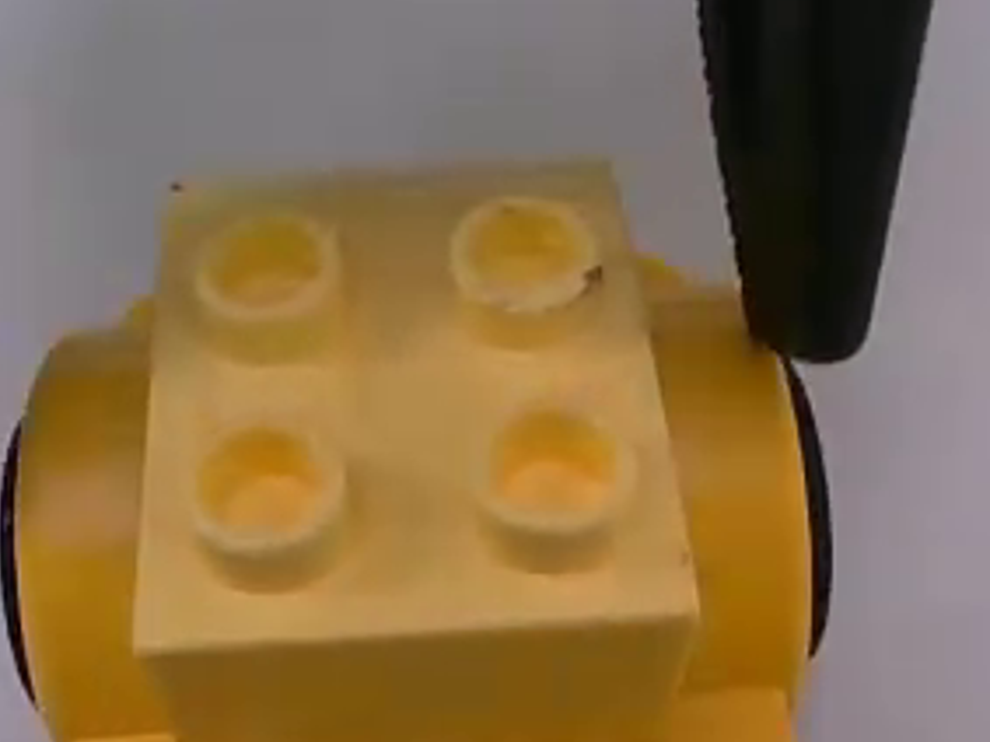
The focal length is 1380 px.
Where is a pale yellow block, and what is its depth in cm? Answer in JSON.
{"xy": [414, 414], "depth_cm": 8.5}
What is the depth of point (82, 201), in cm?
15.4
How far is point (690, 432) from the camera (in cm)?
9.5
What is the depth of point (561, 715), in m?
0.085
